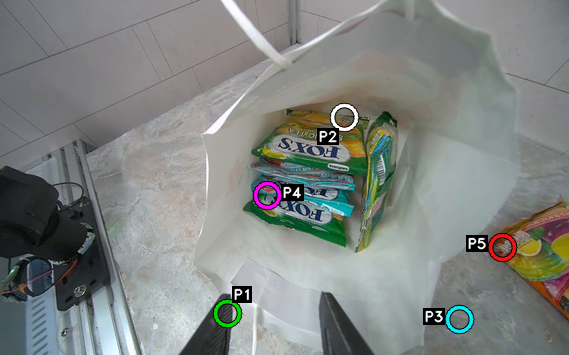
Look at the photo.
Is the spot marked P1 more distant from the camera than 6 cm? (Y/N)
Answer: Y.
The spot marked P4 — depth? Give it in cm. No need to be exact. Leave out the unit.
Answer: 27
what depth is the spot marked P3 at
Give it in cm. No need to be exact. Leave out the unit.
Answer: 25
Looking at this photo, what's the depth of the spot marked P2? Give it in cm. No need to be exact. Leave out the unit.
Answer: 26
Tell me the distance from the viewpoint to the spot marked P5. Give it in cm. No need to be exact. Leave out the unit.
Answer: 27
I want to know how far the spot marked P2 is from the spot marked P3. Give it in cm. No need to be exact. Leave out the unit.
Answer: 28
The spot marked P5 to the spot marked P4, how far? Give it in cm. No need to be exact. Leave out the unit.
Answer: 32
